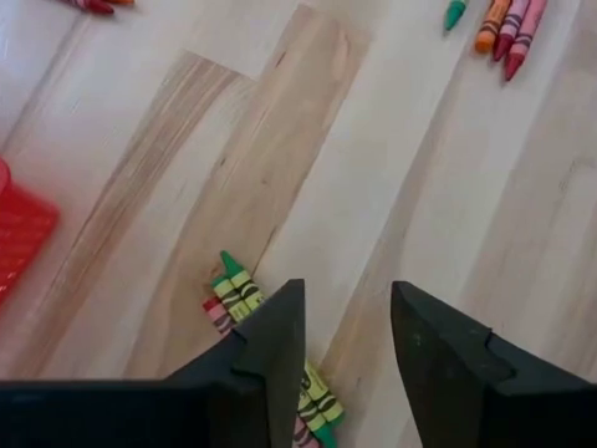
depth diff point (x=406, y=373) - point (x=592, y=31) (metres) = -0.109
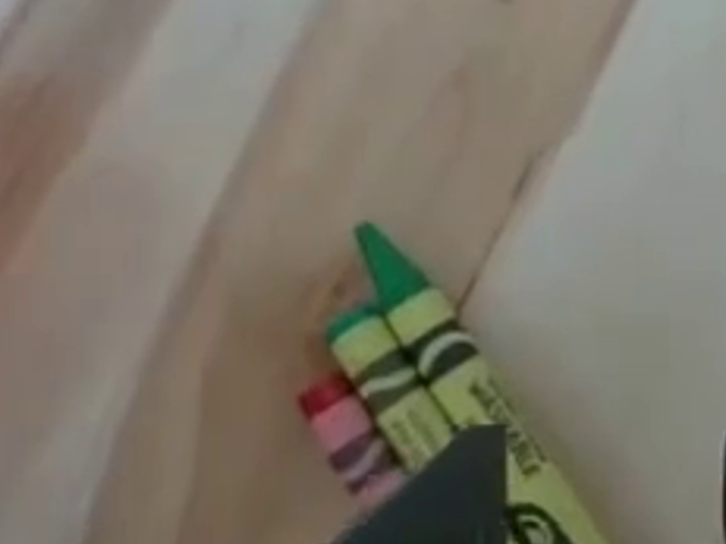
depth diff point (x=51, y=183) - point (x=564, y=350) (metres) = 0.023
